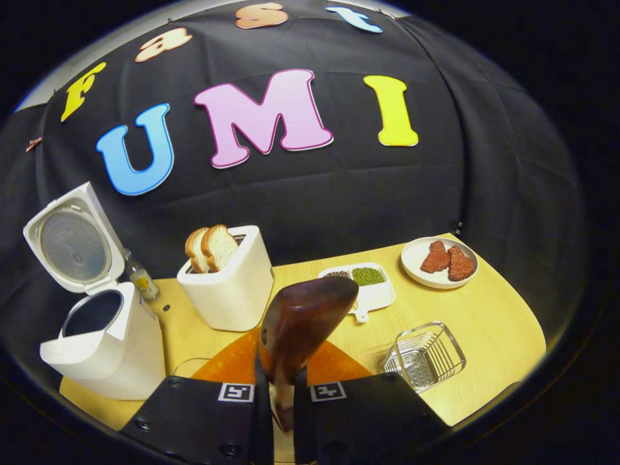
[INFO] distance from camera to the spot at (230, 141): 0.491 metres
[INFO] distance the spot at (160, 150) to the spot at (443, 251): 0.849 metres
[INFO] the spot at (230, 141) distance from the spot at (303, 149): 0.205 metres
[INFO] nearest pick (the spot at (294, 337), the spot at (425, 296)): the spot at (294, 337)
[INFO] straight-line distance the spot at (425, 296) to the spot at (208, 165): 0.654 metres
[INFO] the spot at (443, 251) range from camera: 0.457 metres
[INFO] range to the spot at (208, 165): 0.507 metres
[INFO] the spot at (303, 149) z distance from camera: 0.539 metres
